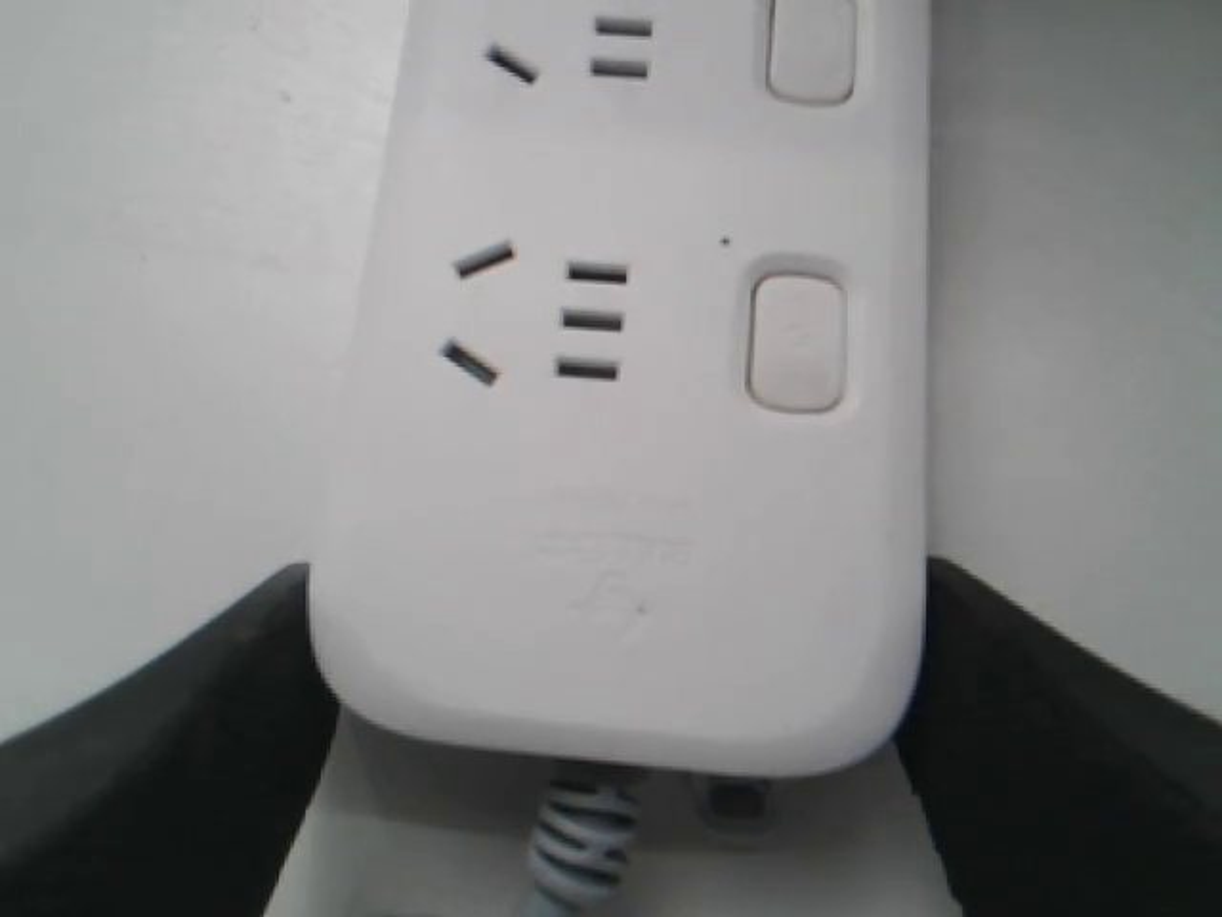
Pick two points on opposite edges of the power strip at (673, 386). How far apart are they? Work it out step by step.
Real size ≈ 7.2 cm
Opposite edges: (348, 384), (924, 389)
Apparent size = √((924 - 348)² + (389 - 384)²) = 576 px
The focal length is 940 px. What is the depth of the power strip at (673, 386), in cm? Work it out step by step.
Distance from the camera = focal length × real size / apparent size = 940 × 7.2 / 576 = 11.8 cm
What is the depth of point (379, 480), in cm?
11.3
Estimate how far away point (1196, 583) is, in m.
0.135
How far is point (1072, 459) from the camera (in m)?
0.141
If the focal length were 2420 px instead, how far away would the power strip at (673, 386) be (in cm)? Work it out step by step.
Distance from the camera = focal length × real size / apparent size = 2420 × 7.2 / 576 = 30.2 cm
